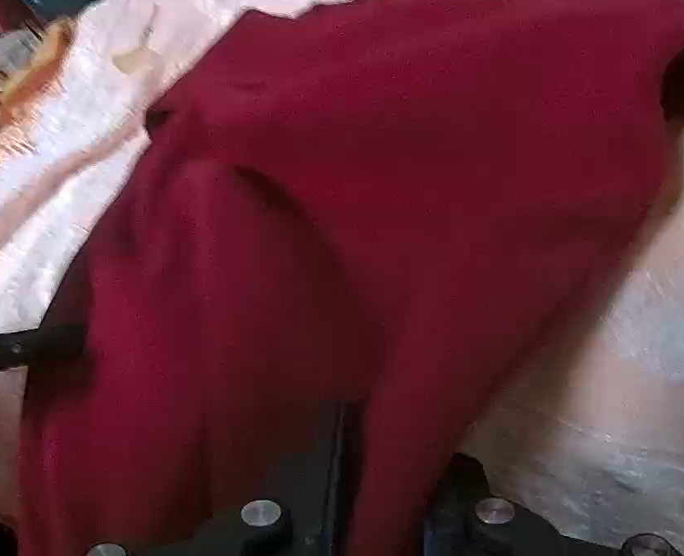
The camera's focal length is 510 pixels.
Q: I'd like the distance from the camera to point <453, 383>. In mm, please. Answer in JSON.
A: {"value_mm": 110}
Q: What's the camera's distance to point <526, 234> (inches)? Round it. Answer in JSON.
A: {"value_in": 5}
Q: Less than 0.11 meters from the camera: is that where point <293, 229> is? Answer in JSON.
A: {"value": false}
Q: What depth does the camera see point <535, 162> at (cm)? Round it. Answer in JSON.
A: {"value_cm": 15}
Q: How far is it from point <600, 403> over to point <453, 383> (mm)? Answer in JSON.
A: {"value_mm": 45}
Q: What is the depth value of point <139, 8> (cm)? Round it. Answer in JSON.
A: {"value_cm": 52}
